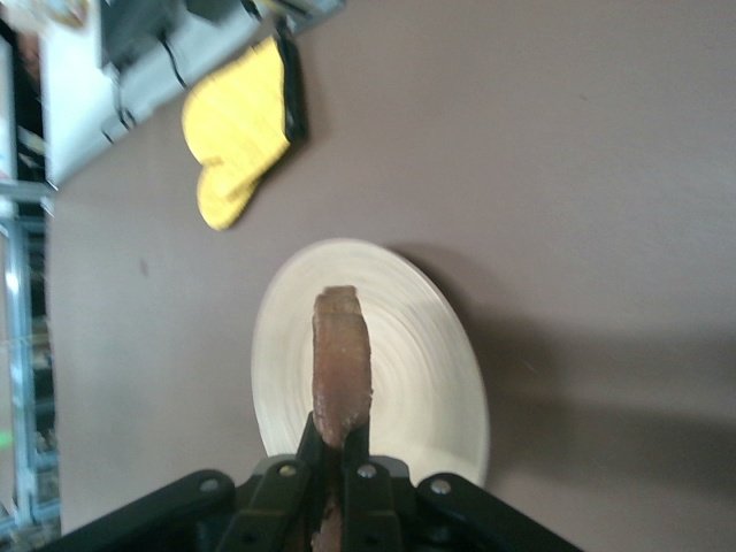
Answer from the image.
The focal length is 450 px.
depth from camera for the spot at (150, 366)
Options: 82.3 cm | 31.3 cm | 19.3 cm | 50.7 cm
82.3 cm
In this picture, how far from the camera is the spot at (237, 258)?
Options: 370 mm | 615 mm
615 mm
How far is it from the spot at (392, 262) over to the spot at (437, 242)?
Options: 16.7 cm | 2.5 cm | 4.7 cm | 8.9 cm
4.7 cm
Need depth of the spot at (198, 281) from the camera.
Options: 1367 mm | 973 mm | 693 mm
693 mm
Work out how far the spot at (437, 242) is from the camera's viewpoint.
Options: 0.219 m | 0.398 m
0.398 m
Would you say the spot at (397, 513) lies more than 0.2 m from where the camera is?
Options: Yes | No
No
